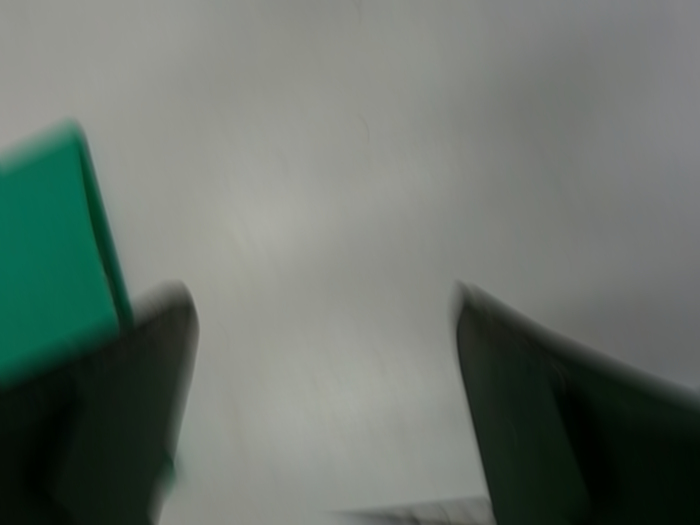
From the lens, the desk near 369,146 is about 32 cm away.
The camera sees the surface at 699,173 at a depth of 28 cm.
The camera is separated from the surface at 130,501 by 10 cm.
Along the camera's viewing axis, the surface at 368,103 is 32 cm out.
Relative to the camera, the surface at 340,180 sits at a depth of 32 cm.
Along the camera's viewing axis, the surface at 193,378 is 35 cm out.
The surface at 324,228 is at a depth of 33 cm.
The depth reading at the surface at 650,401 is 8 cm.
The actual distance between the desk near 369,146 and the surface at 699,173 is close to 17 cm.
